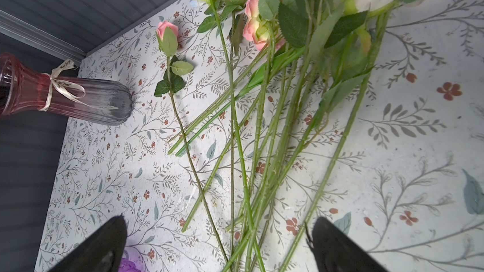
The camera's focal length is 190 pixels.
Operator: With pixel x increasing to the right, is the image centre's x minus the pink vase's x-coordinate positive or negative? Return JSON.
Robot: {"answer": "positive"}
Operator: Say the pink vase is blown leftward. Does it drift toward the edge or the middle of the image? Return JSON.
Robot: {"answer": "the edge"}
